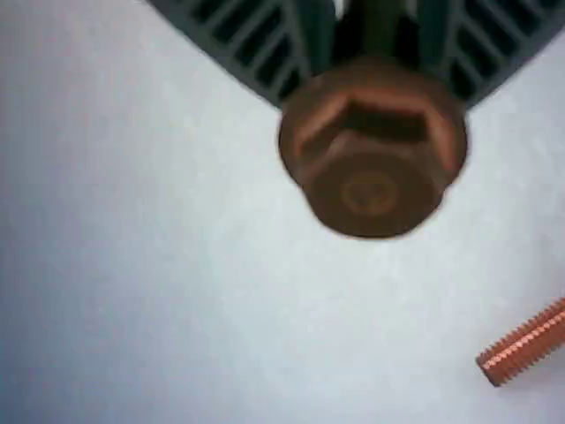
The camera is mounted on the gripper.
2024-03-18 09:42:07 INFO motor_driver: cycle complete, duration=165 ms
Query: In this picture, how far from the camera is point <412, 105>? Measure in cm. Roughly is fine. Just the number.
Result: 7
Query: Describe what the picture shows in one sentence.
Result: A gripper with dark, ribbed fingers holds a copper-coloured hex flange bolt above a pale surface, with part of a threaded copper-coloured piece at the right edge.
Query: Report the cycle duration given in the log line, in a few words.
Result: 165 ms
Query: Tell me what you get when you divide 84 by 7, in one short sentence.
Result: 84 divided by 7 is 12.
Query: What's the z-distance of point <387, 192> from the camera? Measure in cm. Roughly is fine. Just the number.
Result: 7
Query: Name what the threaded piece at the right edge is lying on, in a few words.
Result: A pale, plain surface
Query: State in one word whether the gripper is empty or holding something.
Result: Holding
